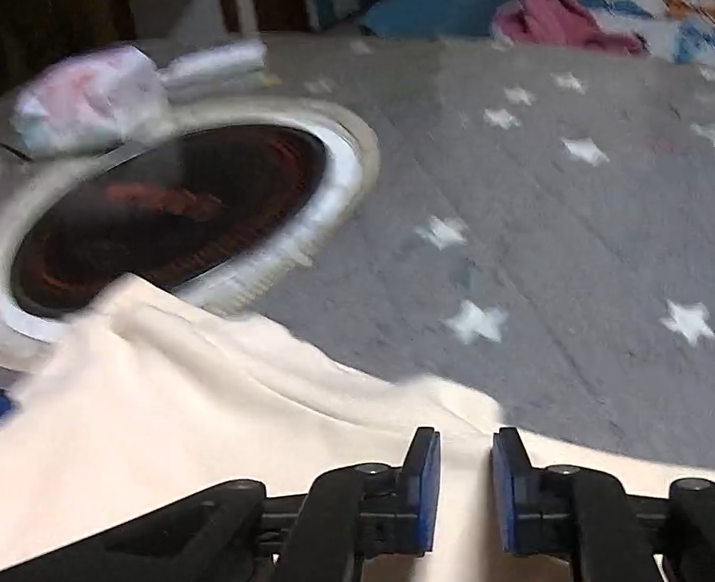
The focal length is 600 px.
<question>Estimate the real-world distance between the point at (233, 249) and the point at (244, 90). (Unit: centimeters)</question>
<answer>Roughly 26.7 centimeters in a straight line.</answer>
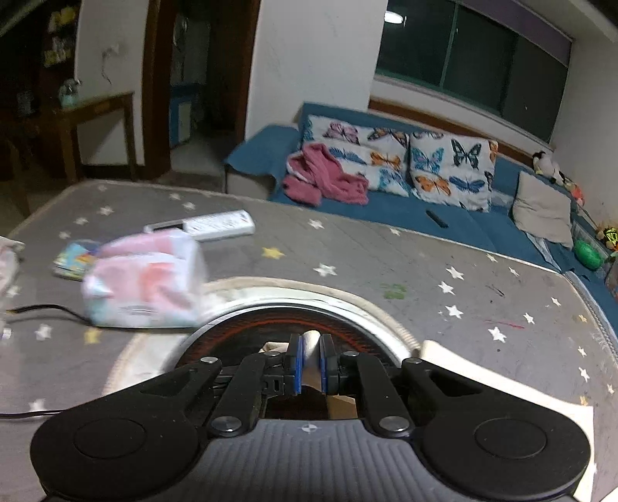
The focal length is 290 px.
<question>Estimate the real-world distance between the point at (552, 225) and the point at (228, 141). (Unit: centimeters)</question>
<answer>Roughly 327.6 centimeters in a straight line.</answer>
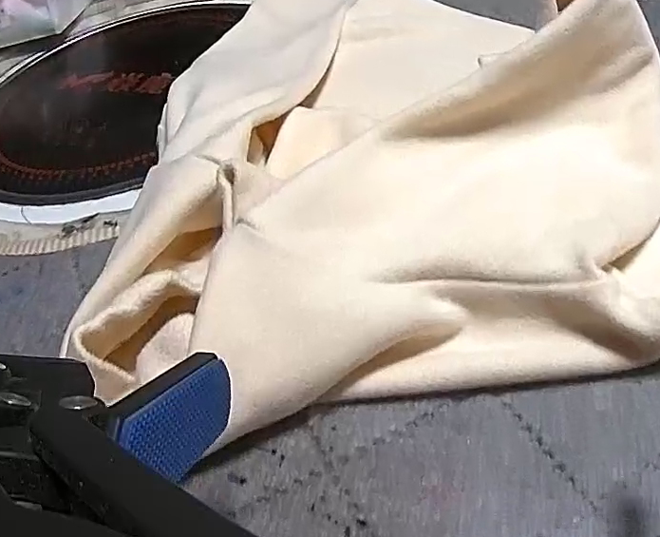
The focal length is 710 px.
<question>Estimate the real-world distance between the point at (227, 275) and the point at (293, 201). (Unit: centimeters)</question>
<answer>Roughly 3.3 centimeters in a straight line.</answer>
